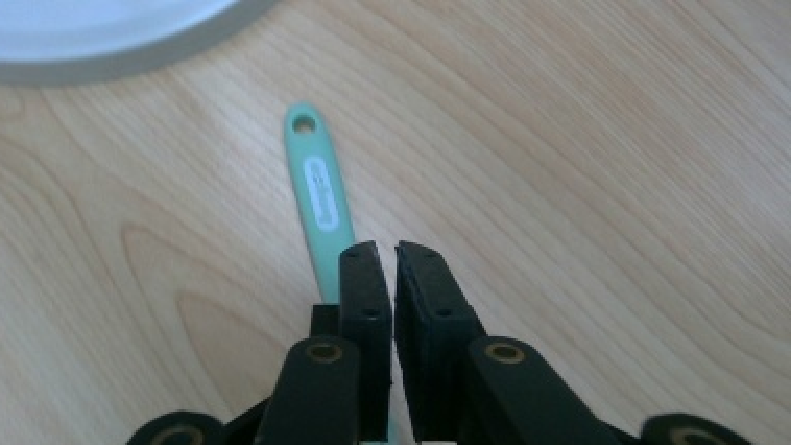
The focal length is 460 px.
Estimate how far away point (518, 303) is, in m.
0.145
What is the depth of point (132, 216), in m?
0.144
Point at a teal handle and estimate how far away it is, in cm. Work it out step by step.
Position in the image: (316, 176)
Edges: (298, 207), (345, 196)
Span in pixels = sqrt((345 - 298)^2 + (207 - 196)^2) = 48 px
Real span ≈ 1.5 cm
Depth = focal length * real span / span in pixels = 460 * 1.5 / 48 = 14.4 cm
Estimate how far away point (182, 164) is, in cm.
14.9
